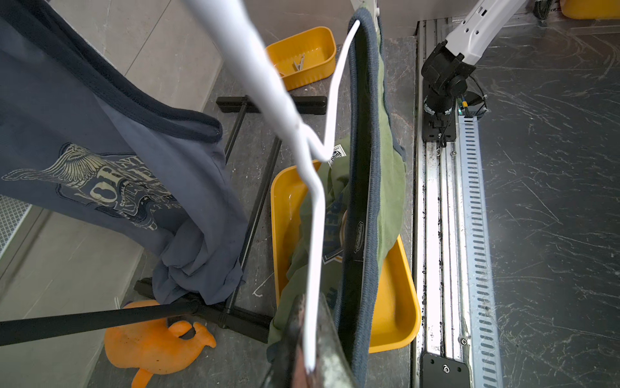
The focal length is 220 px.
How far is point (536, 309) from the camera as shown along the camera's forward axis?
1.208ft

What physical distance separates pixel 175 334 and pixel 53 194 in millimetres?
336

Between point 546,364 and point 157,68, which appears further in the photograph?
point 157,68

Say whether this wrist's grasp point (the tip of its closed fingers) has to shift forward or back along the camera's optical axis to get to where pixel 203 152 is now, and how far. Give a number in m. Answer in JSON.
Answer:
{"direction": "forward", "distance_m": 0.218}

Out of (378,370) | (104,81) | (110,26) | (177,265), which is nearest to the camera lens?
(104,81)

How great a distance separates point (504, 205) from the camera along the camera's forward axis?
17.25 inches

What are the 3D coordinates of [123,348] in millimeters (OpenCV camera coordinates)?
(-371, 303, 431)

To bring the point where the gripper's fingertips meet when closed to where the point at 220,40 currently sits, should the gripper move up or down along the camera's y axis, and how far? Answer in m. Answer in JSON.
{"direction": "up", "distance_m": 0.081}

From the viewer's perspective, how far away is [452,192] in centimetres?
47.3

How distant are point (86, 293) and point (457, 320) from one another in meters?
0.825

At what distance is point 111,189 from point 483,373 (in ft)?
2.173

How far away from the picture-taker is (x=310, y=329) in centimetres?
6.6

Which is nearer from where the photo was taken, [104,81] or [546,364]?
[104,81]

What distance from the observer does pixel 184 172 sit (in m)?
0.302

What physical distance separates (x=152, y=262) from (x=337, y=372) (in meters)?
0.701

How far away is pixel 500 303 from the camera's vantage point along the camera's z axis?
15.06 inches

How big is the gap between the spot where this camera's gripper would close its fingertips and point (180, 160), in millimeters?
274

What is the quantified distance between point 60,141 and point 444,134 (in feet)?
2.243

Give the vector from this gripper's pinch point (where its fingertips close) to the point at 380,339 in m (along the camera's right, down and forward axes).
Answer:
(0.121, 0.195, 0.273)

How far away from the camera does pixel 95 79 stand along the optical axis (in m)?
0.197

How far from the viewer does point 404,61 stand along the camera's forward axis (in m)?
0.645

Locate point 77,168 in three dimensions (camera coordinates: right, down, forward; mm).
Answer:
(-329, -23, 307)

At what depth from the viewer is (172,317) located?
48.8 centimetres

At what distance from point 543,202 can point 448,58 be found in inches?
12.72

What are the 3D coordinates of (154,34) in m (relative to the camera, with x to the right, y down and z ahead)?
(-0.465, -0.425, 0.650)

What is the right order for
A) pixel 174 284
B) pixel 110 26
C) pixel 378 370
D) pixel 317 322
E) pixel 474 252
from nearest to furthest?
1. pixel 317 322
2. pixel 378 370
3. pixel 474 252
4. pixel 174 284
5. pixel 110 26
